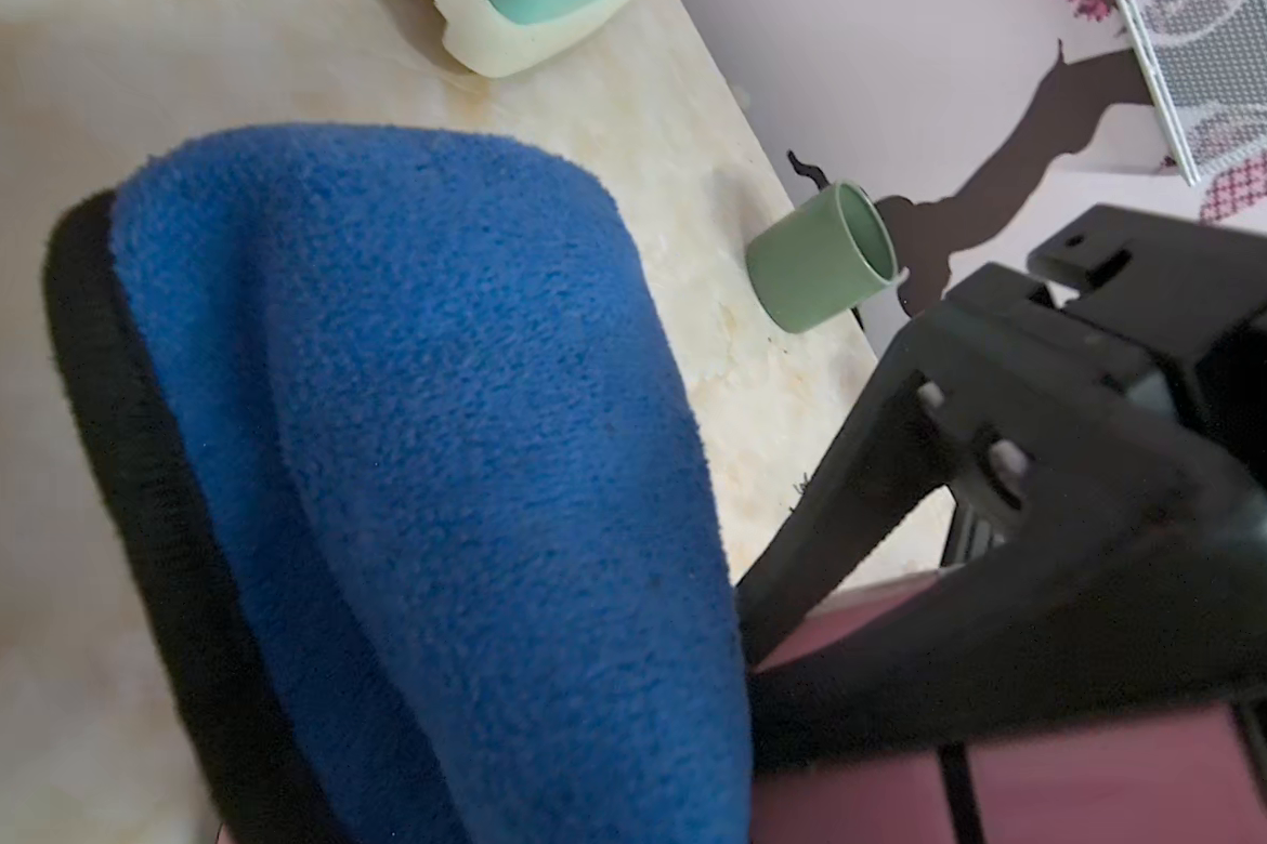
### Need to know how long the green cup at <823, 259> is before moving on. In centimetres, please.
A ruler laid along the green cup at <823, 259> would read about 10.8 centimetres.

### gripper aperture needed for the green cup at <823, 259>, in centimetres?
The width across the green cup at <823, 259> works out to 7.5 centimetres.

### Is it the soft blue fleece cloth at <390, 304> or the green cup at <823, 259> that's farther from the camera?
Out of the soft blue fleece cloth at <390, 304> and the green cup at <823, 259>, the one further from the camera is the green cup.

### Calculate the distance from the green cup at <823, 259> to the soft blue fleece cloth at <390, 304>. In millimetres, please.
From the green cup at <823, 259> to the soft blue fleece cloth at <390, 304> it is 451 millimetres.

